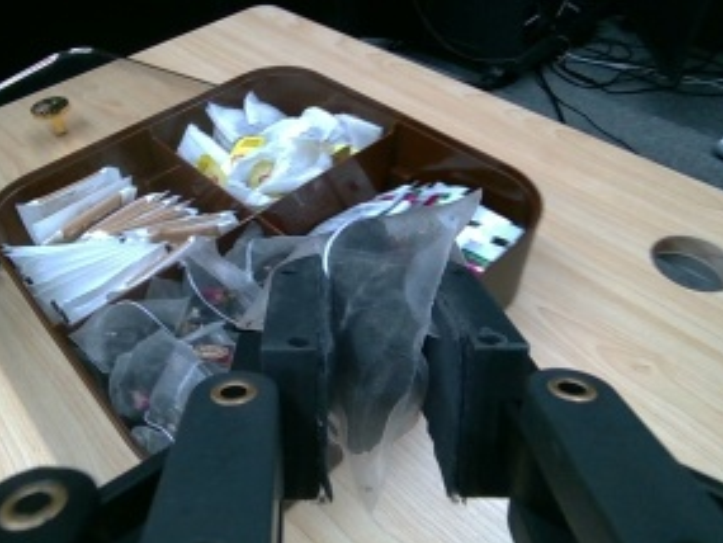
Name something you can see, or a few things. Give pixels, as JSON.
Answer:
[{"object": "translucent tea pouch", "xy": [394, 242]}]

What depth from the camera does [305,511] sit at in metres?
0.259

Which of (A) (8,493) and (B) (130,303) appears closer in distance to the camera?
(A) (8,493)

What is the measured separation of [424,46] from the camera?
182.4cm

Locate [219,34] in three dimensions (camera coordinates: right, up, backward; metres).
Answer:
(-0.161, 0.269, -0.607)

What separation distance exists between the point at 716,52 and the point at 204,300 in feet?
6.896

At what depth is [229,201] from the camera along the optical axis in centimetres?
33.3

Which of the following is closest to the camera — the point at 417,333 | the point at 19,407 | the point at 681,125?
the point at 417,333

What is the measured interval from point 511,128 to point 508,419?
0.434 meters

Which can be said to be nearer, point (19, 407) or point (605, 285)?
point (19, 407)

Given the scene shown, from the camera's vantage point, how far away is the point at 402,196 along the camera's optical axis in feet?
1.091

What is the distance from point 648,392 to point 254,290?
8.41 inches

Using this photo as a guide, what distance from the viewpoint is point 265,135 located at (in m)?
0.382

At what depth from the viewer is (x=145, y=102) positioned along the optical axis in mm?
510

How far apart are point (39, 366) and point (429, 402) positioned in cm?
29.9

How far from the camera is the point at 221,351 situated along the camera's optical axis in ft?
0.871

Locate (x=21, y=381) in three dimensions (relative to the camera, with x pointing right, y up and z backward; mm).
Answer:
(-195, -63, -303)

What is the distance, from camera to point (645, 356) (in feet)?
1.045
